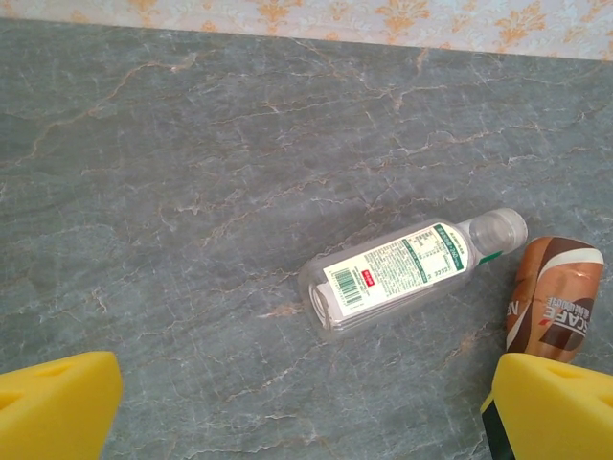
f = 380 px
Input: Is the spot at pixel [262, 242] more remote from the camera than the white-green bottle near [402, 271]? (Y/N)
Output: Y.
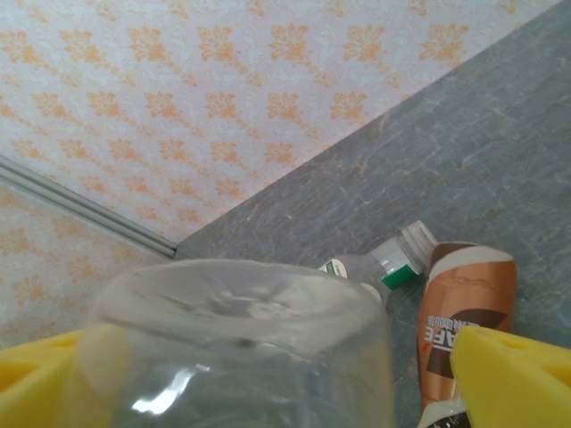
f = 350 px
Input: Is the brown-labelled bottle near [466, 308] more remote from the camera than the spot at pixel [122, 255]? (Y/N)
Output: N.
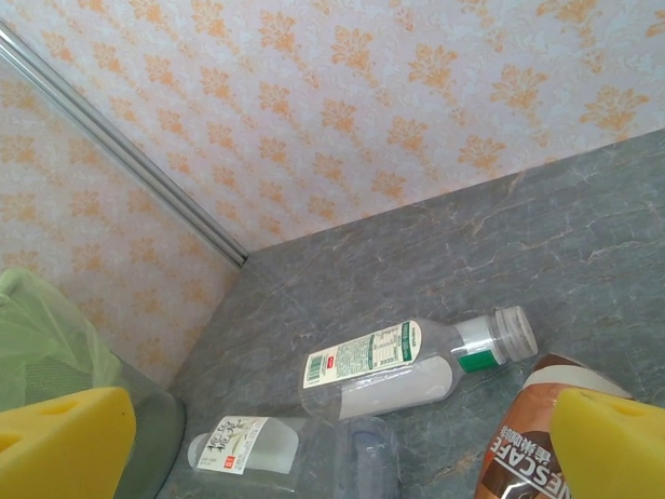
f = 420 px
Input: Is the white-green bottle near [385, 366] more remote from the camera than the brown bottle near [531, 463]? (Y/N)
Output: Y.
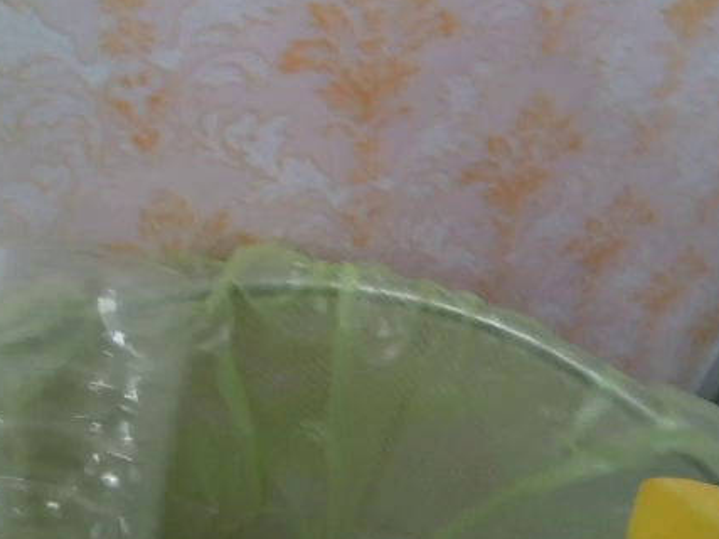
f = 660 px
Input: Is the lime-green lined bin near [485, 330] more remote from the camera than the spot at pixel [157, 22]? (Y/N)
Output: Y.
